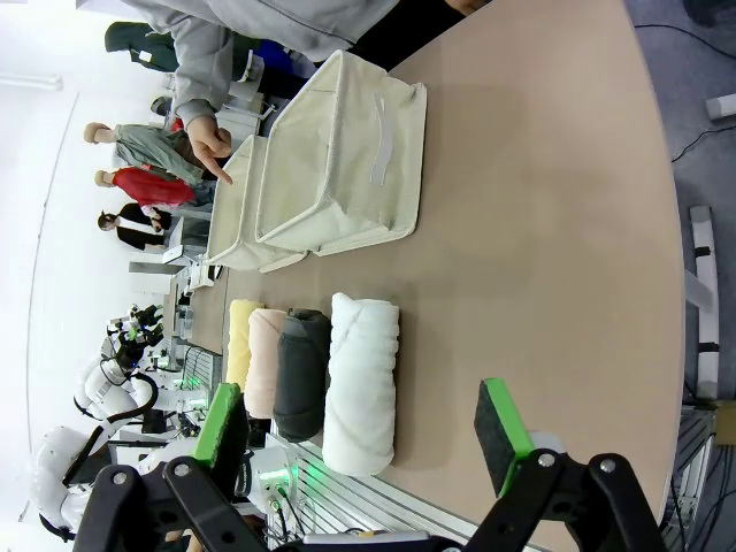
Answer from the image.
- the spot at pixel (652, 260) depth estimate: 263mm.
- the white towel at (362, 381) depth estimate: 464mm.
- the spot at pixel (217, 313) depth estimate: 2312mm.
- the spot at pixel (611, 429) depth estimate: 271mm.
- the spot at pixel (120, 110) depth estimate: 4331mm.
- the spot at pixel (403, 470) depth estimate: 469mm.
